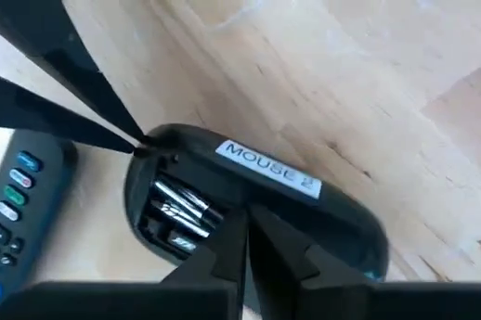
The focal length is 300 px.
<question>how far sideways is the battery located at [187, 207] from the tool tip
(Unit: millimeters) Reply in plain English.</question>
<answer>23mm to the left to line up with the battery located at [187, 207].</answer>
